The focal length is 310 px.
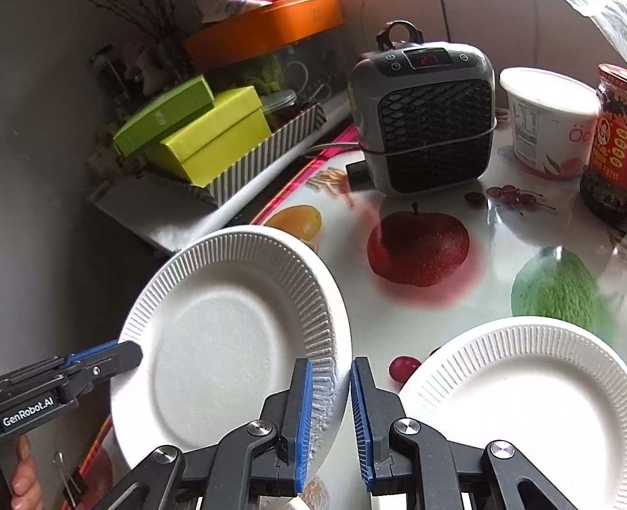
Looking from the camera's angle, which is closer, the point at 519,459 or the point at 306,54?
the point at 519,459

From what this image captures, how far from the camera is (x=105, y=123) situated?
74.6 centimetres

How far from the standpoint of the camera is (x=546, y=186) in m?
0.234

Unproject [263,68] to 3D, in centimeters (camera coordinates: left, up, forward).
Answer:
(8.8, 32.2, 45.7)

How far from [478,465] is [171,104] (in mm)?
453

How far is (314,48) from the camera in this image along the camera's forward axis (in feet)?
1.510

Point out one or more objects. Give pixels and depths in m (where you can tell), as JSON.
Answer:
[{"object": "red-labelled jar", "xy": [622, 142]}, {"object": "grey fan heater", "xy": [426, 117], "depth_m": 0.201}, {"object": "white tub", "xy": [549, 122], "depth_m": 0.199}]

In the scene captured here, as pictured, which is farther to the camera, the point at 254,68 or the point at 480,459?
the point at 254,68

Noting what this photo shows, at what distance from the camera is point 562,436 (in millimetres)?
109

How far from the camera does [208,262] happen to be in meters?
0.199

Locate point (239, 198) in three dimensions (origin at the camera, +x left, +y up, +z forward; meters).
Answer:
(0.098, 0.076, 0.398)

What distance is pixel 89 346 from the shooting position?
84.7 cm

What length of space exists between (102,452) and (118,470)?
3.5cm

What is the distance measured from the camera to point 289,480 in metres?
0.061

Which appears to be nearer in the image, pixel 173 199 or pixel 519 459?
pixel 519 459

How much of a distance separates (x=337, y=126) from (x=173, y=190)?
300 millimetres

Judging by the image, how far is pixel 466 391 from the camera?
14.5cm

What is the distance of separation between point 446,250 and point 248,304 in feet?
0.499
